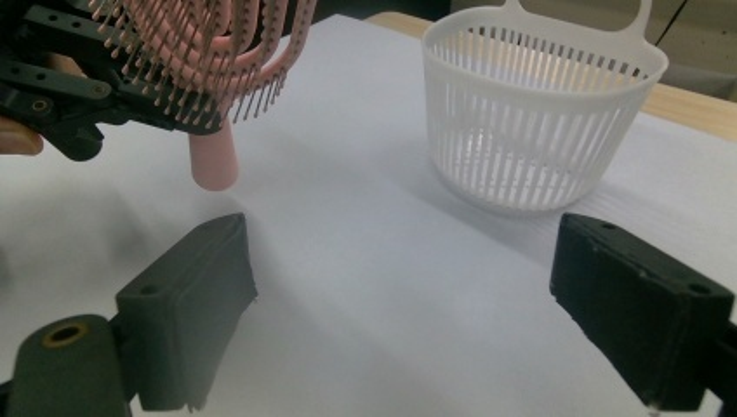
The range from the camera to point 101,174 is 33.5 cm.
Of point 435,398 and point 496,226, the more remote from the camera is point 496,226.
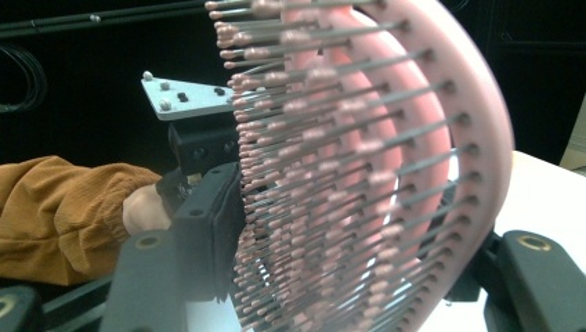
The range from the camera to point 527,220 is 34.3 cm.
Of point 513,31 and point 44,44, the more remote from the camera is point 513,31.
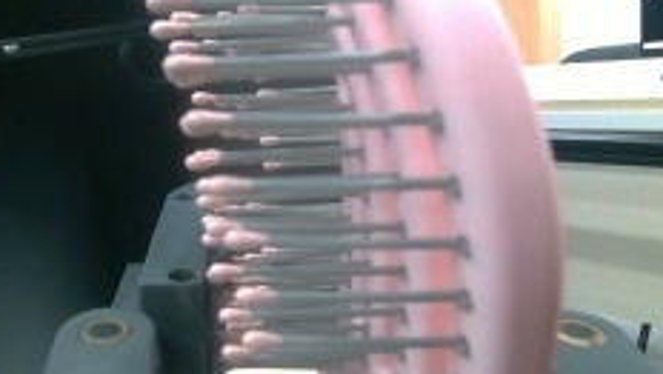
The range from the camera to point 35,326 is 129.1 cm.
Of point 541,1 and point 601,61, the more remote from the camera is point 541,1.
